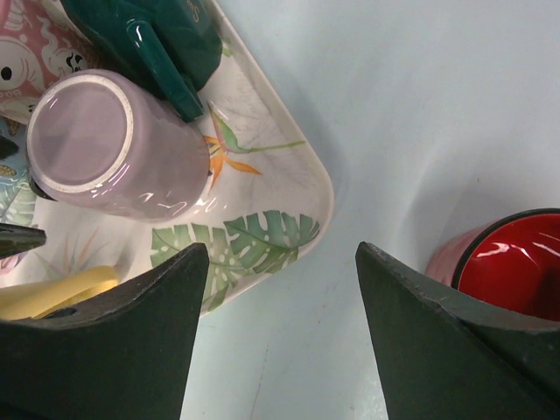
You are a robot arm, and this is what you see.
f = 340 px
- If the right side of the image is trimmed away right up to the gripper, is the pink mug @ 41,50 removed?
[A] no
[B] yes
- [A] no
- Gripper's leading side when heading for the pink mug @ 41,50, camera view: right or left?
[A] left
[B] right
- [A] left
